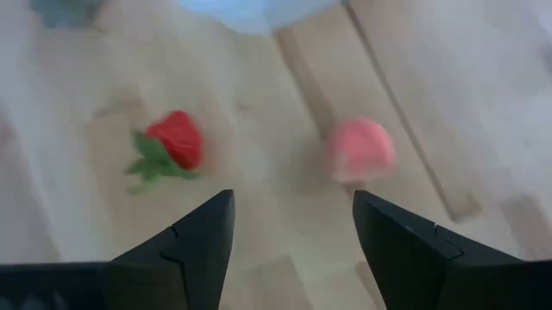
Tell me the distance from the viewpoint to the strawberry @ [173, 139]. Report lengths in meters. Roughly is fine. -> Maybe 0.14 m.
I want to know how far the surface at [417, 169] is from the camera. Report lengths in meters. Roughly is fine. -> Estimated at 0.15 m.
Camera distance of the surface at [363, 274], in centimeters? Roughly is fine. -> I'd say 15 cm.
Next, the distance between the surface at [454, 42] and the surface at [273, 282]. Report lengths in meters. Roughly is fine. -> 0.17 m or so.
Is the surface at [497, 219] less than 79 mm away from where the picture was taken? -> no
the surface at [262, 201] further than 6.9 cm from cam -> yes
